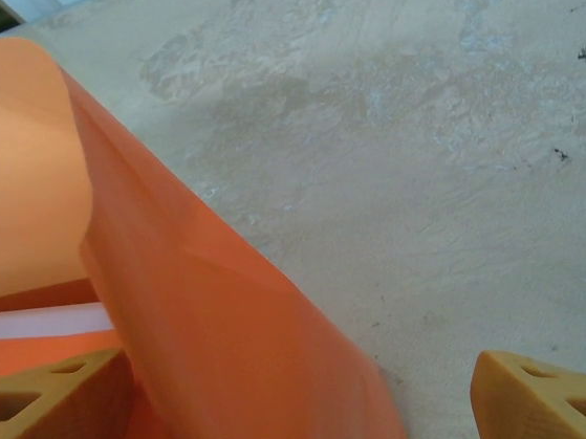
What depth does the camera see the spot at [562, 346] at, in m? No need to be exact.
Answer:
0.19 meters
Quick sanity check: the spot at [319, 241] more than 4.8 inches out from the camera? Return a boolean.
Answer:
true
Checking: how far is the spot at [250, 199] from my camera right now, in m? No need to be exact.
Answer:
0.29 meters
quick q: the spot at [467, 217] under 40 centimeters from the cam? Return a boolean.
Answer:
true
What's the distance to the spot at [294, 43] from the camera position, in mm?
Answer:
333 millimeters
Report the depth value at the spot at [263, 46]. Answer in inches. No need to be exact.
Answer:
14 inches
